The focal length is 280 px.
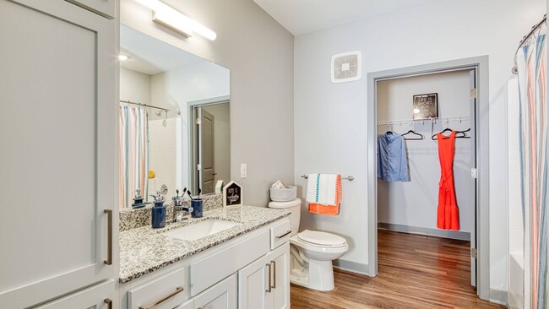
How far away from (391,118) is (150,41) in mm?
3571

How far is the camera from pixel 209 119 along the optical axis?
2049 millimetres

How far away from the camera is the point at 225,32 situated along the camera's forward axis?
218 centimetres

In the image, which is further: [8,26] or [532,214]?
[532,214]

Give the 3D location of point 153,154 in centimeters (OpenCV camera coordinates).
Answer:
(-73, 0, 165)

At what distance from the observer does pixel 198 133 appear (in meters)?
1.97

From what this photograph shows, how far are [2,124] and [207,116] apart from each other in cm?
137

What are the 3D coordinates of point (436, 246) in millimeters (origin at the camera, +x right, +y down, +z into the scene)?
(2124, 1203, 3621)

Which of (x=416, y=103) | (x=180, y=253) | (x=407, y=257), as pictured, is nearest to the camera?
(x=180, y=253)

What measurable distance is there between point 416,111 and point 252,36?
270 centimetres

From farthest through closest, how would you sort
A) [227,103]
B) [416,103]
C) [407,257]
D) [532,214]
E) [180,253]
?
[416,103] → [407,257] → [227,103] → [532,214] → [180,253]

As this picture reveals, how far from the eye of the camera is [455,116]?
12.3 ft

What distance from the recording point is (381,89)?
13.9 ft

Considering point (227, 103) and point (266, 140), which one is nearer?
point (227, 103)

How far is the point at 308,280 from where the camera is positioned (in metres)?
2.53

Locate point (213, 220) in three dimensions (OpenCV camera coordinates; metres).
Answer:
(-0.40, 0.43, 1.79)

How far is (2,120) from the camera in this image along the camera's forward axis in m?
0.69

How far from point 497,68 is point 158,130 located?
2.64 metres

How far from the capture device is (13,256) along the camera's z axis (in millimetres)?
699

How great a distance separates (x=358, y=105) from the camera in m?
2.80

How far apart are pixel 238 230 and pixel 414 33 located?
2.41 meters

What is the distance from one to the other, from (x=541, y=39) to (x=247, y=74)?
1.88 meters

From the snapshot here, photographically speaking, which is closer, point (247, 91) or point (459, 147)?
point (247, 91)
